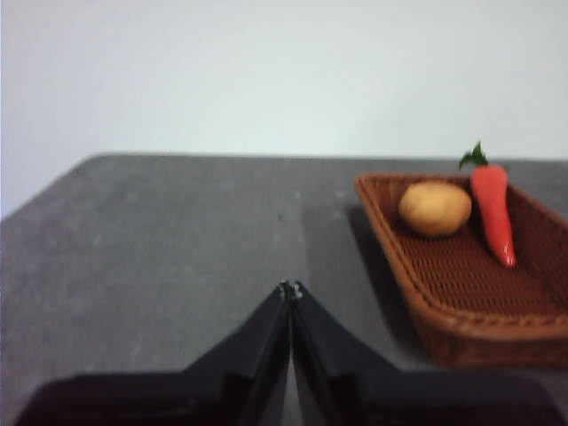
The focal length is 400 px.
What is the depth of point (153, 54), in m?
0.69
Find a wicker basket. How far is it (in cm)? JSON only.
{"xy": [501, 305], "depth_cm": 35.2}
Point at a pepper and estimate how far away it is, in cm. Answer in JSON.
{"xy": [488, 179], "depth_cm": 46.9}
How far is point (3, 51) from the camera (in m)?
0.68
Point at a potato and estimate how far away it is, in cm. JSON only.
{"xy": [435, 208], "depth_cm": 43.2}
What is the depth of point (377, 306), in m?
0.36
